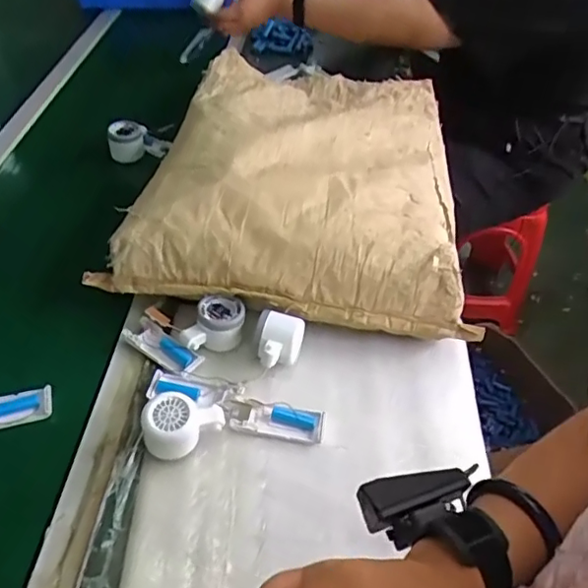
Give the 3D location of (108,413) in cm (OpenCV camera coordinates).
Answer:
(-20.9, 13.4, 64.3)

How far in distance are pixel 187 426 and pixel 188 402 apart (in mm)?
25

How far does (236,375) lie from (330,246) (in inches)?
7.54

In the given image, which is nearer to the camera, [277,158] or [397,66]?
[277,158]

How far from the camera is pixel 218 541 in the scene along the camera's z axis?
0.547 m

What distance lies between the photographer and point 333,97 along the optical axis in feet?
3.551

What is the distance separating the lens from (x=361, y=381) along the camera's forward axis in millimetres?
731

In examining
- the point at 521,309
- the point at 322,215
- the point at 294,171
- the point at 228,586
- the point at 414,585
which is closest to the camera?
the point at 414,585

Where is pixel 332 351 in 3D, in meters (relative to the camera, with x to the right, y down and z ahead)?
(0.049, 0.073, 0.737)

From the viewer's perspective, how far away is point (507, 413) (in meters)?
1.418

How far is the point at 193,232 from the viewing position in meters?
0.696

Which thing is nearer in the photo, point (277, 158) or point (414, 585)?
point (414, 585)

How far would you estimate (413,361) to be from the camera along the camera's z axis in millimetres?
750

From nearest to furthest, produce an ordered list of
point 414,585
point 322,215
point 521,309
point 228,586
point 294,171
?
1. point 414,585
2. point 228,586
3. point 322,215
4. point 294,171
5. point 521,309

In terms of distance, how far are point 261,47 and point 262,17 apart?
6.80 inches

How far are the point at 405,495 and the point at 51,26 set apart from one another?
4.708 ft

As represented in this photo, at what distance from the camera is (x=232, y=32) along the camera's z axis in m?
1.206

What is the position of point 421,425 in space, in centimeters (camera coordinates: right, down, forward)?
(14.8, 15.4, 67.5)

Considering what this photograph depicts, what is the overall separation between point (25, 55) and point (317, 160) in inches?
40.16

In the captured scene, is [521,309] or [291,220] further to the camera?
[521,309]

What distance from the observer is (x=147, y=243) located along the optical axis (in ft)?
2.266

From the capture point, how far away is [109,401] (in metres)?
0.657

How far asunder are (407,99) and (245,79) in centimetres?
31.3
